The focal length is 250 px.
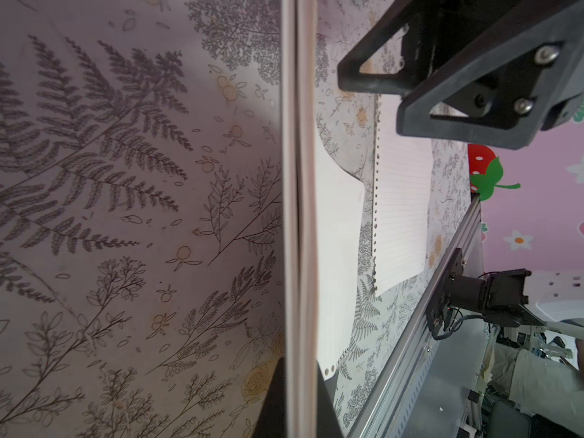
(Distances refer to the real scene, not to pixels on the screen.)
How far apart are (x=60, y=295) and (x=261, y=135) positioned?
0.459 ft

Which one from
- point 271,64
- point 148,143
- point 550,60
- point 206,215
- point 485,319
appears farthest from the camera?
point 485,319

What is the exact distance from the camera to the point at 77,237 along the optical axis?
121mm

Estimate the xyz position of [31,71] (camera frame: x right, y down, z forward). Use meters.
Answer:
(-0.108, -0.058, 0.110)

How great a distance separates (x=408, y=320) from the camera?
395 mm

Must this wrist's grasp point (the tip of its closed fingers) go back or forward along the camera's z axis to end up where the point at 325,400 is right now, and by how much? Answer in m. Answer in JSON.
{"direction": "back", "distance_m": 0.025}

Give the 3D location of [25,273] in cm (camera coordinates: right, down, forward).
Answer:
(-11.5, 2.2, 11.1)

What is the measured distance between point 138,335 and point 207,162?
10.1 cm

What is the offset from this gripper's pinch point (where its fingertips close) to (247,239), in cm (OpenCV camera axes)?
(-3.7, -3.9, 8.6)

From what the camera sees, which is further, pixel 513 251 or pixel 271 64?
pixel 513 251

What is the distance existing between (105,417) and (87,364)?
0.031 metres

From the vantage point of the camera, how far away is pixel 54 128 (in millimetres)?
115

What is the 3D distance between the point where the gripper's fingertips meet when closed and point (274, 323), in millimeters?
111

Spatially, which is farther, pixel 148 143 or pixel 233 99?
pixel 233 99

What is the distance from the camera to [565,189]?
51.1 centimetres

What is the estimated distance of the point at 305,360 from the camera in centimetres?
6.0

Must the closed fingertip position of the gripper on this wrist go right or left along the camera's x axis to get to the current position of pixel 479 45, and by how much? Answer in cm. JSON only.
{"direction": "right", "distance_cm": 7.9}

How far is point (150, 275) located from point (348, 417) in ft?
0.911

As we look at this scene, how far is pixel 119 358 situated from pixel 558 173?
0.789 meters

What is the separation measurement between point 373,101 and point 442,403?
589 mm

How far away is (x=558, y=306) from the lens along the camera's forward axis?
336 millimetres

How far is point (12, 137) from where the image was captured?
0.353 ft

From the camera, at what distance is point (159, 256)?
0.144 m

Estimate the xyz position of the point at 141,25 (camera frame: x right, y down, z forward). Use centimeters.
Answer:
(-7.7, -9.4, 13.4)

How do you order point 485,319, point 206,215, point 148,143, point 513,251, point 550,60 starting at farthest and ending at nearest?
point 513,251 → point 485,319 → point 206,215 → point 148,143 → point 550,60

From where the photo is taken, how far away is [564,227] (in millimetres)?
542
